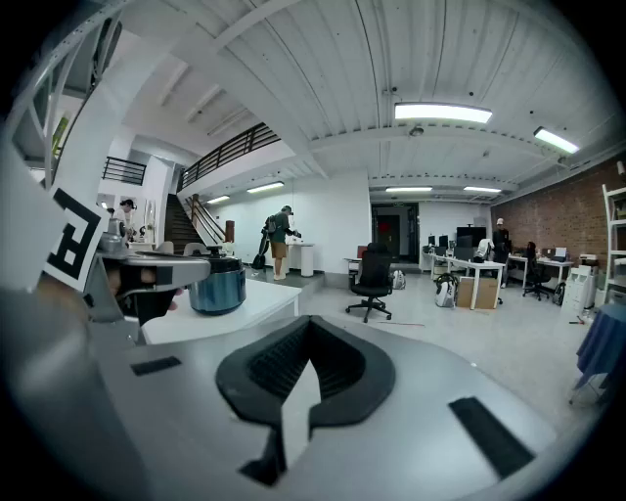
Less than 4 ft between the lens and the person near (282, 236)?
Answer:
No
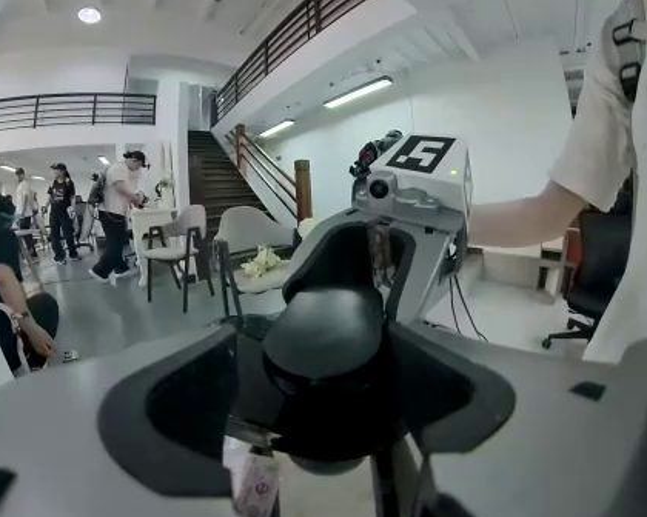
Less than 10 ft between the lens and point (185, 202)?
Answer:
Yes
